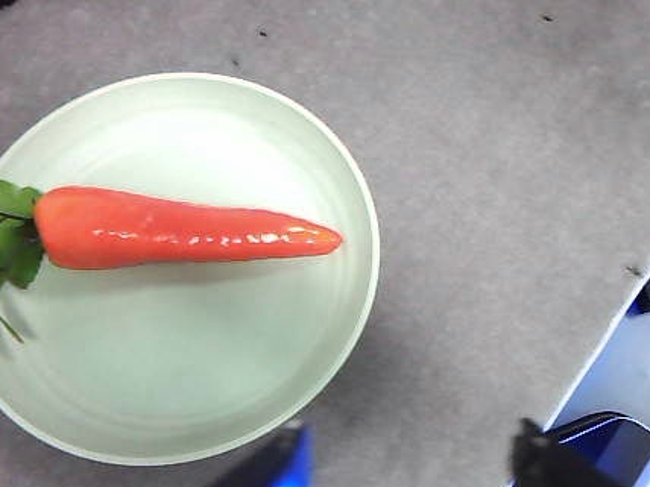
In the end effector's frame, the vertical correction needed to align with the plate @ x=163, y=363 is 0.075 metres down.
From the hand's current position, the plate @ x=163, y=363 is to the left.
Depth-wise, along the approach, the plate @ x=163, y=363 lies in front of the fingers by 0.194 metres.
